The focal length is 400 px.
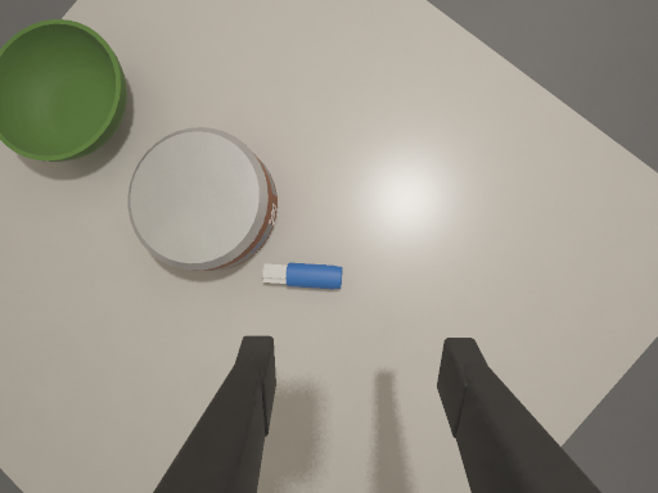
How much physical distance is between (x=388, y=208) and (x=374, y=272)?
42 millimetres

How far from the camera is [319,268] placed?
24.4cm

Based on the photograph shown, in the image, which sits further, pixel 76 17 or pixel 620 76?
pixel 76 17

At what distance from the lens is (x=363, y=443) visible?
0.247 meters

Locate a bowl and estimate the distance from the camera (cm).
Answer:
(59, 91), 27.5 cm

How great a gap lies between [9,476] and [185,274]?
0.180m

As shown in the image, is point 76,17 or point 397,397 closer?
point 397,397

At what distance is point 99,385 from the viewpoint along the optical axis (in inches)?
10.39

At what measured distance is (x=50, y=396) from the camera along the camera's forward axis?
26.7 cm

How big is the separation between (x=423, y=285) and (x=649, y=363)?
13.9 cm

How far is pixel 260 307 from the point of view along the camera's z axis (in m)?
0.258

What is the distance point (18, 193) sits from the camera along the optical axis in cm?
27.8

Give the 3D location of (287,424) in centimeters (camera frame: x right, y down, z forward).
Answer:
(-2.6, 11.3, 25.2)

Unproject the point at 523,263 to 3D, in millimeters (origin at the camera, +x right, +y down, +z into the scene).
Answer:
(120, 11, 245)

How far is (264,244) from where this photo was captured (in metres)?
0.260

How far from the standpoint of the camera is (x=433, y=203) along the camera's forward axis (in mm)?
252

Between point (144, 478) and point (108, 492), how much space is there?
2.6cm

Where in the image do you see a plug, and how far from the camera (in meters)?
[303, 275], 0.244 meters

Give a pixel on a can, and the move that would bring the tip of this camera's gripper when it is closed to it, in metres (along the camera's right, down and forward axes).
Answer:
(202, 200), offset (-0.082, -0.063, 0.103)
